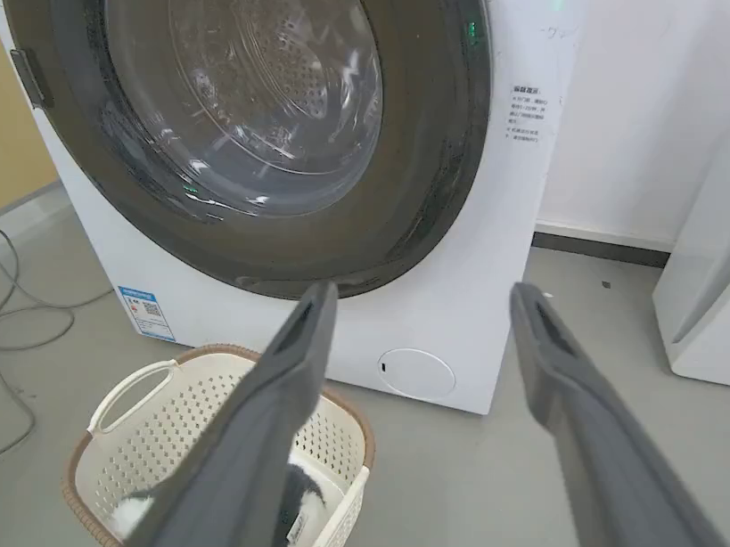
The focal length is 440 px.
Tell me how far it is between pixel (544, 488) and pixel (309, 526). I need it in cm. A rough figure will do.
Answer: 33 centimeters
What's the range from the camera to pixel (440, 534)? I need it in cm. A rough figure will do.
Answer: 54 centimeters
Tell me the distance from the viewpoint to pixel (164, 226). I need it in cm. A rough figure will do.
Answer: 55 centimeters
